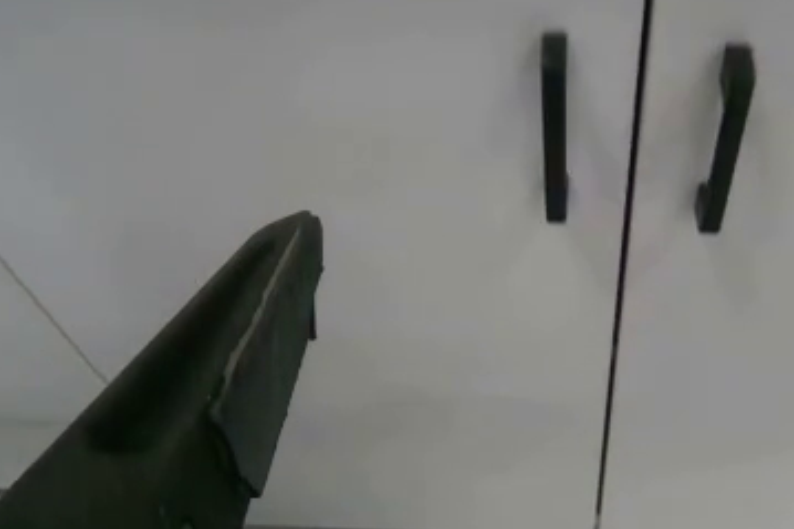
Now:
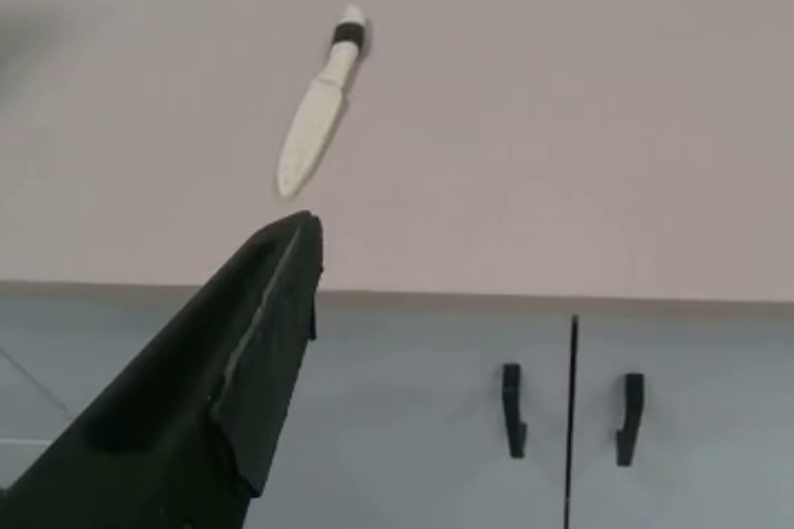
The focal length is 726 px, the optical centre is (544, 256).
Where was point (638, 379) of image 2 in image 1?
[742, 57]
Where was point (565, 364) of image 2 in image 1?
[635, 24]
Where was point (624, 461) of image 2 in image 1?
[709, 226]
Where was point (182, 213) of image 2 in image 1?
out of view
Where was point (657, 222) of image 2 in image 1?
out of view
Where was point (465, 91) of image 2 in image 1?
out of view
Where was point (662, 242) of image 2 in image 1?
out of view
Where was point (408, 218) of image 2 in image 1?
out of view
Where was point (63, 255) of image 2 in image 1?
out of view
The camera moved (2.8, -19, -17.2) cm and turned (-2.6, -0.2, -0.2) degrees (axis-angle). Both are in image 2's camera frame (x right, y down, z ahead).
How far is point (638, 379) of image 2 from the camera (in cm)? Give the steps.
In image 1: (742, 57)
Lens distortion: small
With the camera's turn undone = (742, 57) rotated by (2.6, 0.2, 0.2) degrees = (748, 22)
Shift in y = 22 - 379 = -357 px
Pixels from centre = 22 - 256 = -234 px
Depth = (focal length * move down - pixels from centre * move ahead) / shift = (726 * (-19) - (-234) * (-17.2)) / (-357) = (-13794 - 4024.8) / (-357) = -17818.8 / (-357) = 49.9 cm
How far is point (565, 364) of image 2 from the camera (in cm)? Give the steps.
In image 1: (635, 24)
Lens distortion: small
With the camera's turn undone = (635, 24) rotated by (2.6, 0.2, 0.2) degrees = (640, -13)
Shift in y = -13 - 364 = -377 px
Pixels from centre = -13 - 256 = -269 px
Depth = (focal length * move down - pixels from centre * move ahead) / shift = (726 * (-19) - (-269) * (-17.2)) / (-377) = (-13794 - 4626.8) / (-377) = -18420.8 / (-377) = 48.9 cm
